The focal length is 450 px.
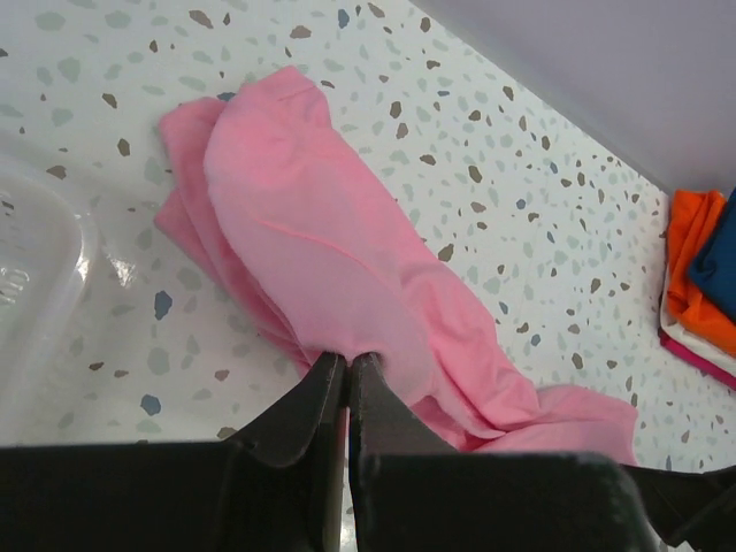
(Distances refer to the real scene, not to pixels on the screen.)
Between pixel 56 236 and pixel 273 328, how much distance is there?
0.534 feet

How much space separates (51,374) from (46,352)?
105mm

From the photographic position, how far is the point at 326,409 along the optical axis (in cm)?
8.9

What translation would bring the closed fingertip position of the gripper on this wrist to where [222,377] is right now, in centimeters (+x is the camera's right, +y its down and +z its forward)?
(-11.1, 5.2, 20.0)

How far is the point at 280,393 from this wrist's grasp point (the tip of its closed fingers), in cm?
24.0

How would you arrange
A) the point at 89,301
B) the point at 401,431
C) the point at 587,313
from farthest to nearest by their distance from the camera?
the point at 587,313
the point at 89,301
the point at 401,431

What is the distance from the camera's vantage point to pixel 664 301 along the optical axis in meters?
0.60

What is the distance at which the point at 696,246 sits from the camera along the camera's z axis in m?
0.60

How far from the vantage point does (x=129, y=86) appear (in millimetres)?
347

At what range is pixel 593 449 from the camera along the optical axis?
0.48 m

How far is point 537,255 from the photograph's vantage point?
1.711 feet

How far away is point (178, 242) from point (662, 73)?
1.828 ft

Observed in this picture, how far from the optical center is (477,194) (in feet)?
1.62

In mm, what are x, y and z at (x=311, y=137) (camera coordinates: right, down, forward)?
(-54, -119, 373)

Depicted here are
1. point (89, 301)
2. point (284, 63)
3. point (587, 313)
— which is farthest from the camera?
point (587, 313)

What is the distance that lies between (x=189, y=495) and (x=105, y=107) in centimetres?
39.1

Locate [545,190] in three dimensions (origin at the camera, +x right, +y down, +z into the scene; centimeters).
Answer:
(20.7, -10.9, 54.4)

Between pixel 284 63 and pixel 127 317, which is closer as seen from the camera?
pixel 127 317

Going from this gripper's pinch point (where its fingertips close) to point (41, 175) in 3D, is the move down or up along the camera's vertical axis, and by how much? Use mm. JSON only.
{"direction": "up", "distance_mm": 79}

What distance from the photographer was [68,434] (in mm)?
299

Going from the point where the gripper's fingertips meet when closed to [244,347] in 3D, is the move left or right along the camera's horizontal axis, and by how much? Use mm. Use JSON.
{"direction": "left", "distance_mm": 97}

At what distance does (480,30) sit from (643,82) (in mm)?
207

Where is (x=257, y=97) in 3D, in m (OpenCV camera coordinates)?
(-0.095, -0.146, 0.357)

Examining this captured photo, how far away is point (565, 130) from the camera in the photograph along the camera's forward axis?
0.58 m

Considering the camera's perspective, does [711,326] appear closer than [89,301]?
No

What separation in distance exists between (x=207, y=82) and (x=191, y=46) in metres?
0.03

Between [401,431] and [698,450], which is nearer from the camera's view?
[401,431]
